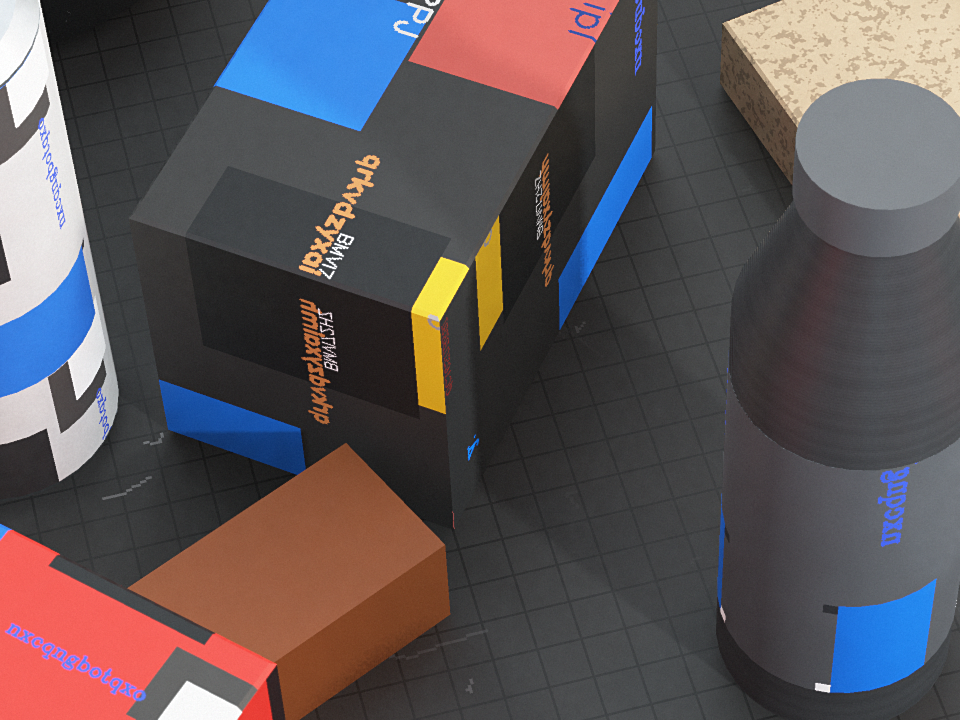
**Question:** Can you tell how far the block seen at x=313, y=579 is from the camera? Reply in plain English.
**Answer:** The block seen at x=313, y=579 appears at a camera distance of 67.2 cm.

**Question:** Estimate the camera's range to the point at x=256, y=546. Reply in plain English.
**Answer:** Relative to the camera, the point at x=256, y=546 sits at a depth of 67.7 cm.

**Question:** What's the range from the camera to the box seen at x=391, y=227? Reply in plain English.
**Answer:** Relative to the camera, the box seen at x=391, y=227 sits at a depth of 66.4 cm.

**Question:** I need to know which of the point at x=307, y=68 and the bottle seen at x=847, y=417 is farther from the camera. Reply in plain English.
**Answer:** Seen from the camera, of the point at x=307, y=68 and the bottle seen at x=847, y=417 the further one is the point at x=307, y=68.

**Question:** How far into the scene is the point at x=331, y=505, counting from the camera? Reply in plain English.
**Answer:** The point at x=331, y=505 sits 68.3 cm from the camera.

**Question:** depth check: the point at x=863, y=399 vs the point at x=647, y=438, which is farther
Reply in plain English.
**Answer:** Of the point at x=863, y=399 and the point at x=647, y=438, the camera is farther from the point at x=647, y=438.

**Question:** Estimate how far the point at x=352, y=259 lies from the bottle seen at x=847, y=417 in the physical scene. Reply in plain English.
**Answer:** distance from the bottle seen at x=847, y=417 to the point at x=352, y=259 is roughly 12.0 cm

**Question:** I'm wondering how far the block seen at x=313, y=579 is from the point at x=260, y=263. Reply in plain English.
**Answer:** The segment joining the point at x=260, y=263 and the block seen at x=313, y=579 has a length of 6.7 cm.

